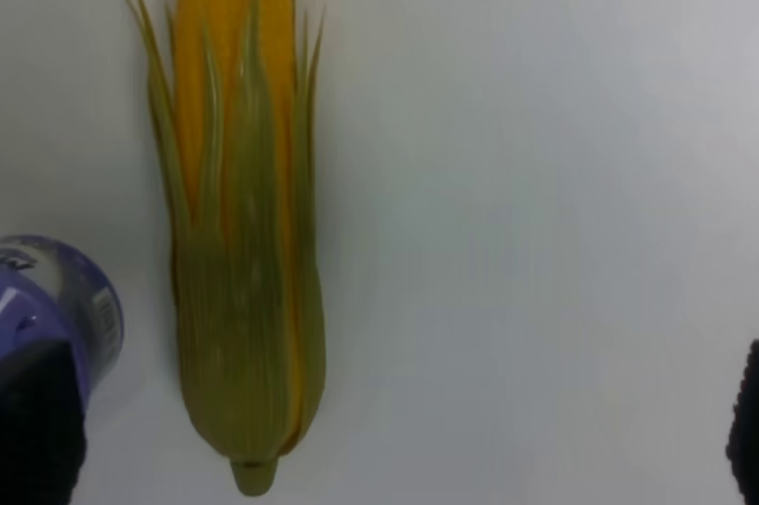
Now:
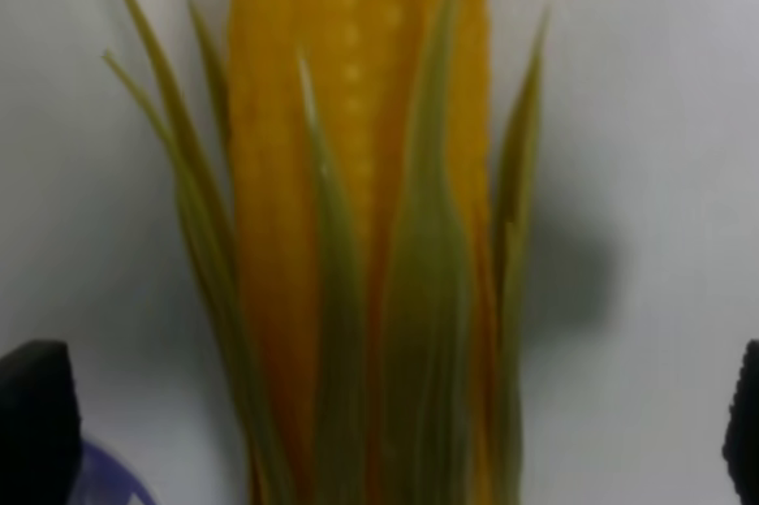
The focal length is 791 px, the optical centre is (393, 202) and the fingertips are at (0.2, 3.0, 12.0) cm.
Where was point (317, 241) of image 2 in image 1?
[203, 85]
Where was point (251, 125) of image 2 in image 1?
[182, 37]
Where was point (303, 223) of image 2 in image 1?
[199, 78]
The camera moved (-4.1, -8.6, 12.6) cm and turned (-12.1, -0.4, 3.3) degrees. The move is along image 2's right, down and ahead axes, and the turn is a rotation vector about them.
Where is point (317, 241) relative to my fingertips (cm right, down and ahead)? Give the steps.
Same point in image 1: (203, 85)
Lens distortion: small
Without the rotation = (203, 85) rotated by (12.1, 0.4, -3.3) degrees = (187, -82)
Disparity in y = -82 - 241 = -323 px
Pixels from centre = -82 - 202 = -284 px
Depth = (focal length · move down - pixels from centre · move ahead) / disparity = (791 · (-8.6) - (-284) · 12.6) / (-323) = (-6802.6 - (-3578.4)) / (-323) = -3224.2 / (-323) = 10.0 cm
Right of the camera = (x - centre x) · depth / focal length = (317 - 393) · 10.0 / 791 = -1.0 cm
Down from the camera = (y - centre y) · depth / focal length = (241 - 202) · 10.0 / 791 = 0.5 cm
From the fingertips = (right, down, depth) - fingertips = (-1.0, 0.5, 10.0) - (0.2, 3.0, 12.0) = (-1.2, -2.5, -2.0) cm
Would the fingertips close on that exact spot? no
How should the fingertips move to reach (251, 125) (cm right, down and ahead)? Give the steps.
Same point in image 1: (182, 37)
Lens distortion: small
Without the rotation = (182, 37) rotated by (12.1, 0.4, -3.3) degrees = (159, -134)
Disparity in y = -134 - 125 = -259 px
Pixels from centre = -134 - 202 = -336 px
Depth = (focal length · move down - pixels from centre · move ahead) / disparity = (791 · (-8.6) - (-336) · 12.6) / (-259) = (-6802.6 - (-4233.6)) / (-259) = -2569 / (-259) = 9.9 cm
Right of the camera = (x - centre x) · depth / focal length = (251 - 393) · 9.9 / 791 = -1.8 cm
Down from the camera = (y - centre y) · depth / focal length = (125 - 202) · 9.9 / 791 = -1.0 cm
From the fingertips = (right, down, depth) - fingertips = (-1.8, -1.0, 9.9) - (0.2, 3.0, 12.0) = (-2.0, -4.0, -2.1) cm
Would the fingertips close on that exact spot? no
